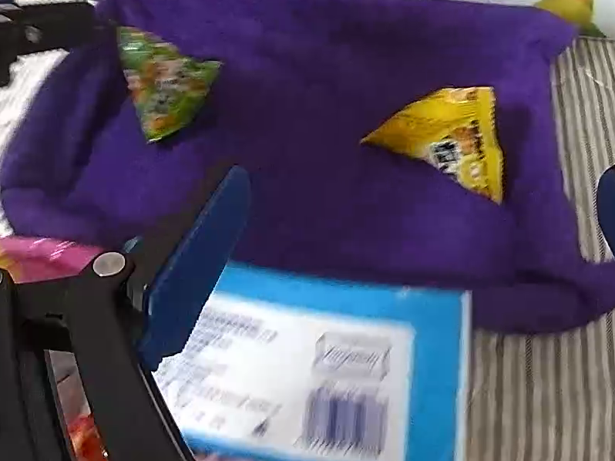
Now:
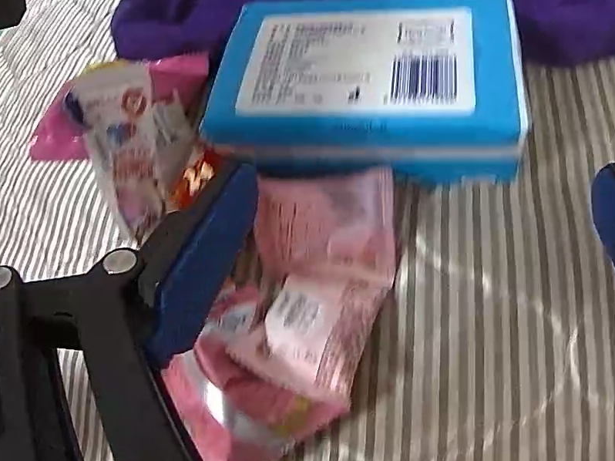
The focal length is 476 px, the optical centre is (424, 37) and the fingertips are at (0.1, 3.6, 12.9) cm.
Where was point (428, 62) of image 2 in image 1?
[351, 403]
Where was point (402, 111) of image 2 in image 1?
[317, 457]
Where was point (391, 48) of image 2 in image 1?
[308, 372]
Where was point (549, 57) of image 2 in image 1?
[503, 326]
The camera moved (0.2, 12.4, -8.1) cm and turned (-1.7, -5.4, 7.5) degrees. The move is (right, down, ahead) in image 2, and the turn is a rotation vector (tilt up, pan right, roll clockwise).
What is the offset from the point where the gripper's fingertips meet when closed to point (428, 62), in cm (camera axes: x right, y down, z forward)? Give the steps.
In image 1: (351, 403)
Lens distortion: too large to triangulate
Estimated depth ≈ 22.5 cm
Right of the camera = (x − centre x) × depth / focal length = (428 − 424) × 22.5 / 476 = 0.2 cm
Down from the camera = (y − centre y) × depth / focal length = (62 − 37) × 22.5 / 476 = 1.2 cm
From the fingertips = (right, down, depth) − fingertips = (0.2, 1.2, 22.5) − (0.1, 3.6, 12.9) = (0.1, -2.4, 9.6) cm
Is that point where the fingertips would close? no
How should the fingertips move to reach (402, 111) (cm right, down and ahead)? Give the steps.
In image 1: (317, 457)
Lens distortion: too large to triangulate
Estimated depth ≈ 20.9 cm
Right of the camera = (x − centre x) × depth / focal length = (402 − 424) × 20.9 / 476 = -1.0 cm
Down from the camera = (y − centre y) × depth / focal length = (111 − 37) × 20.9 / 476 = 3.2 cm
From the fingertips = (right, down, depth) − fingertips = (-1.0, 3.2, 20.9) − (0.1, 3.6, 12.9) = (-1.1, -0.4, 8.0) cm
Is that point where the fingertips would close? no
